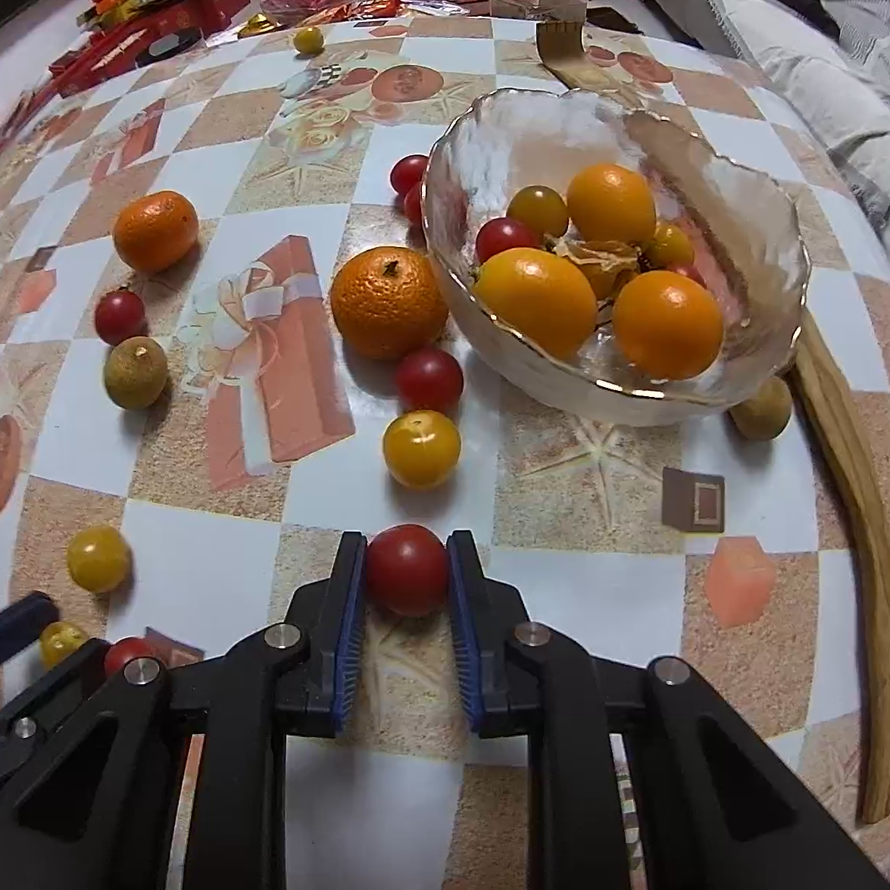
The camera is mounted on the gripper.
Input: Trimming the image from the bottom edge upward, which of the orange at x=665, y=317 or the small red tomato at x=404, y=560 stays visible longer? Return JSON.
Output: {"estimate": "the orange"}
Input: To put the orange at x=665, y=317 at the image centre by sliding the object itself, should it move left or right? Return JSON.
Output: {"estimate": "left"}
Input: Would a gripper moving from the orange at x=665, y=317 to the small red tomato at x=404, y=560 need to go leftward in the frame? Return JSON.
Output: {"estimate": "yes"}
